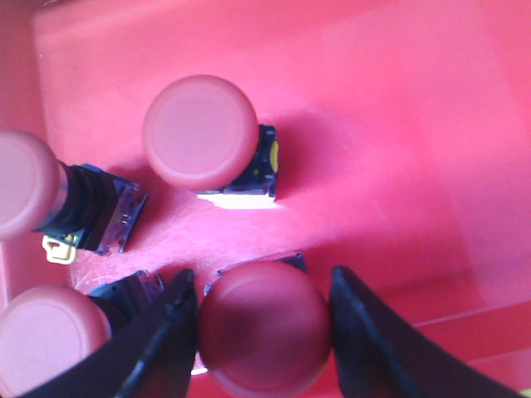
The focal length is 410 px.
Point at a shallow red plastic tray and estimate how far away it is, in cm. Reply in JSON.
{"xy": [397, 101], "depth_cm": 20.6}
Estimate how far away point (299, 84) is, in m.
0.214
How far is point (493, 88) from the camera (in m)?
0.201
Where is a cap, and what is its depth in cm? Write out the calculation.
Position in the image: (200, 122)
Opposite edges: (143, 133), (258, 133)
Size in pixels = 258 - 143 = 115 px
True size: about 3.8 cm
Distance = focal length * true size / size in pixels = 410 * 3.8 / 115 = 13.5 cm
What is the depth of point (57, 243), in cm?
17.4
